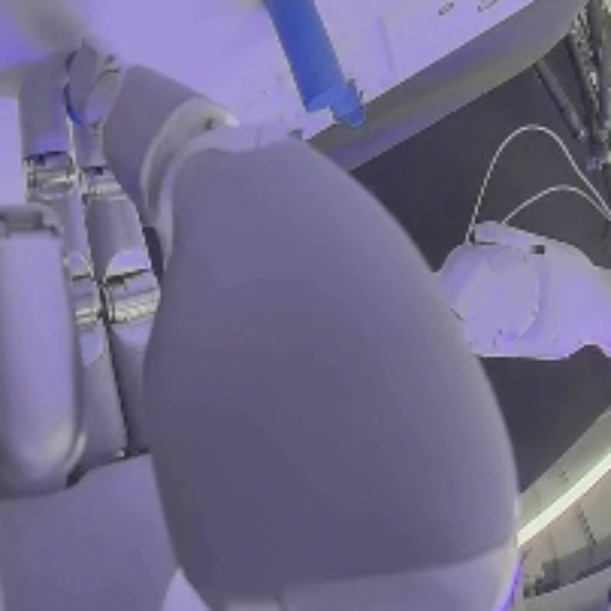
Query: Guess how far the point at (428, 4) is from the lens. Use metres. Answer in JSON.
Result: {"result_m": 0.21}
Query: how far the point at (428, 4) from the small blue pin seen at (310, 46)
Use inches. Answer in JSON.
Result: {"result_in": 5}
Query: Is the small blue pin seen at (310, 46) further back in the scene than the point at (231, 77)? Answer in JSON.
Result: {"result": false}
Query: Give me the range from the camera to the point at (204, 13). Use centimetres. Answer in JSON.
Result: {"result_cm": 14}
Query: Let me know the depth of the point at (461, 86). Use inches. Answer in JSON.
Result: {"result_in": 21}
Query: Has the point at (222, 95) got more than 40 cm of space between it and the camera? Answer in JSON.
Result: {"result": false}
